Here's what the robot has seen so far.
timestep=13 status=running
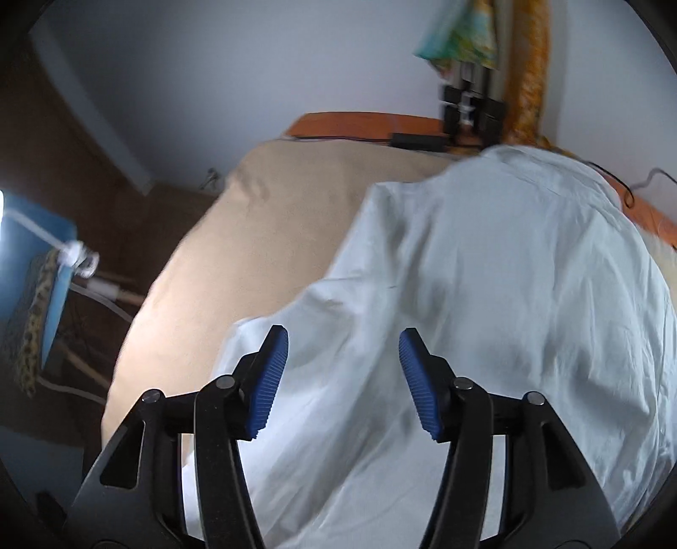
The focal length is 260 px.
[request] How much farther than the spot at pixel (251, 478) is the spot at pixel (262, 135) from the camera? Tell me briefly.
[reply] The gap is 37.4 centimetres.
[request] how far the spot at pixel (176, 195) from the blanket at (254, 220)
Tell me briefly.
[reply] About 107.1 centimetres apart.
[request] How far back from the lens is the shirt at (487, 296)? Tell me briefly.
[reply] It's roughly 16.8 centimetres from the lens.
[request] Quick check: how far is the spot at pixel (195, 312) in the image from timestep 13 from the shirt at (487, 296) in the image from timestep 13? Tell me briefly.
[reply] Estimated: 26.4 centimetres.
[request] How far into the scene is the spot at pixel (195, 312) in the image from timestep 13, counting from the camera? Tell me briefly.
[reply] Around 23.4 centimetres.
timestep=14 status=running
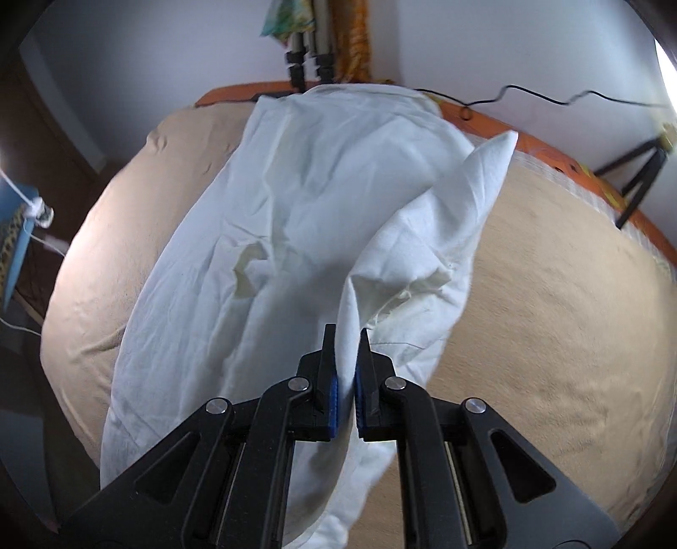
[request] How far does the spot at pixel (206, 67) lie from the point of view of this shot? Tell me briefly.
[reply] 37.8 centimetres or so.
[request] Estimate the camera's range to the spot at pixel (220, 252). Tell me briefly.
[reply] The camera is 21.2 centimetres from the spot at pixel (220, 252).
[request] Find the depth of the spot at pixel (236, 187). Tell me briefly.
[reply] It's about 23.5 centimetres away.
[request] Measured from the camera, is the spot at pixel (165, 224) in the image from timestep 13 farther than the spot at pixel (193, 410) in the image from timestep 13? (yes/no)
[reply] Yes.
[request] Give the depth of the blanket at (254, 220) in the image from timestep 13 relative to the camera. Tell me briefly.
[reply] Somewhere near 27.9 centimetres.
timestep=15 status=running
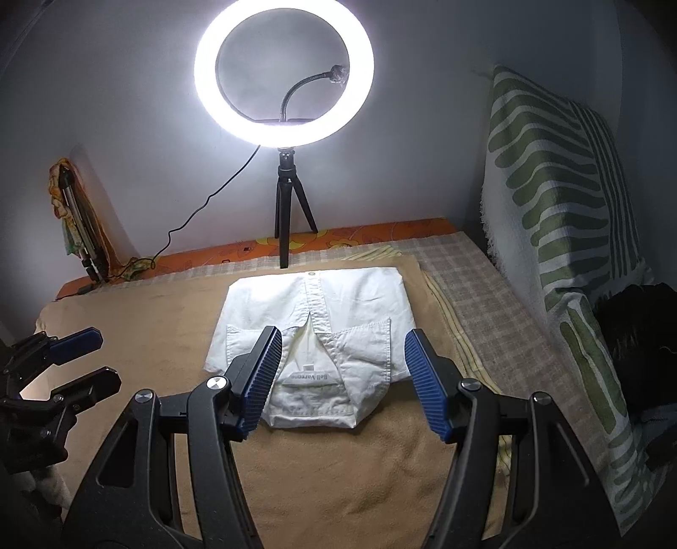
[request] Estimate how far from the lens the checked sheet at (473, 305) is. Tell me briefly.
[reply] Its depth is about 38.4 centimetres.
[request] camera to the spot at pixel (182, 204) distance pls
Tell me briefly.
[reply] The spot at pixel (182, 204) sits about 46.7 centimetres away.
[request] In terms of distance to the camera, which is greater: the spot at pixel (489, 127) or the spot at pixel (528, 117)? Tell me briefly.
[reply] Farther: the spot at pixel (489, 127)
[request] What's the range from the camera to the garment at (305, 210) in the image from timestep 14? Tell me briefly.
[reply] It's 22.1 centimetres away.
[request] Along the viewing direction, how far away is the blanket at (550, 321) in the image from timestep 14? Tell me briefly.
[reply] Its depth is about 17.0 centimetres.
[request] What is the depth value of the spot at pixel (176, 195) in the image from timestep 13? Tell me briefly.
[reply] 104.3 centimetres or so.
